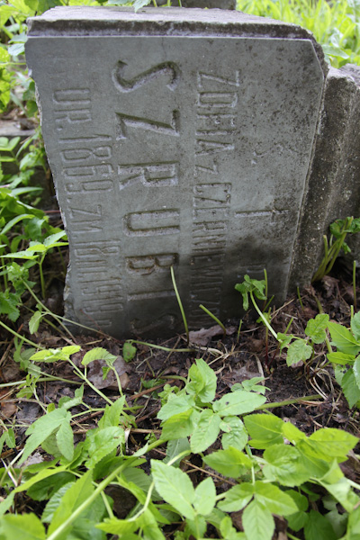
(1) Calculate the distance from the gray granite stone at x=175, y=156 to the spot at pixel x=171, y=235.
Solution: Close to 123 millimeters.
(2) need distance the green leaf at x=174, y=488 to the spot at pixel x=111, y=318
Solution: About 392 millimeters.
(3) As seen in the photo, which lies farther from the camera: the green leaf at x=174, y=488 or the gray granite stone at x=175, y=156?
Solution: The gray granite stone, by depth.
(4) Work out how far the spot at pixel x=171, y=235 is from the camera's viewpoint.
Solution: Around 930 millimeters.
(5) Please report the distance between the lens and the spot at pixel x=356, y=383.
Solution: I'd say 744 millimeters.
